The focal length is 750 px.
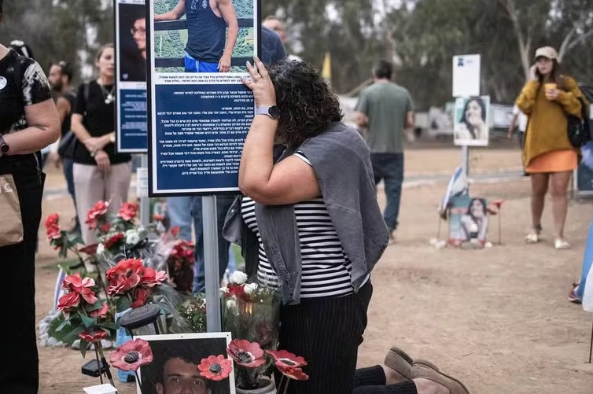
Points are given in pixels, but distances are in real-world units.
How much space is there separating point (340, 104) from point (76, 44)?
30.2 metres

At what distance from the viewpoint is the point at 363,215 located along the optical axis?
3057mm

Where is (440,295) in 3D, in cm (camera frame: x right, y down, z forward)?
(117, 80, 617)

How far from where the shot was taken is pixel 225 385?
9.51 feet

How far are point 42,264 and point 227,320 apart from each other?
5.18 m

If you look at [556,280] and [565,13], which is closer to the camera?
[556,280]

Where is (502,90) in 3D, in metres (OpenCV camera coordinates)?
(11.66, -6.07, 42.96)

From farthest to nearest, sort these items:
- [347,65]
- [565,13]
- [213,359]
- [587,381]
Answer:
1. [347,65]
2. [565,13]
3. [587,381]
4. [213,359]

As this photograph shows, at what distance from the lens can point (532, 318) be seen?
5329 millimetres

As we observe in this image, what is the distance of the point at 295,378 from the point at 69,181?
567 centimetres

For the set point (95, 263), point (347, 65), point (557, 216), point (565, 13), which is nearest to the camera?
point (95, 263)

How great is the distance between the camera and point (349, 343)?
3.04 metres

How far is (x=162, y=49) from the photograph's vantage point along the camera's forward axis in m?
2.96

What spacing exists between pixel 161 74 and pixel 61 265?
224 cm

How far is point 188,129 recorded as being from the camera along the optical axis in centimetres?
298

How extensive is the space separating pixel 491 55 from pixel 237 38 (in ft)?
134

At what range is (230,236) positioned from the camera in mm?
3242

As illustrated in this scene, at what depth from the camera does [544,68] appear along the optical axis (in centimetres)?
753

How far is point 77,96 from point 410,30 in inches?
1511

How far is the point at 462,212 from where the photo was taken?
837cm

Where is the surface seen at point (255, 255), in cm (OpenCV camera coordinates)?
(-18, 25, 329)

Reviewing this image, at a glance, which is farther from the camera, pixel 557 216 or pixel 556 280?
pixel 557 216

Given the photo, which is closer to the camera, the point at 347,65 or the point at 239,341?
the point at 239,341
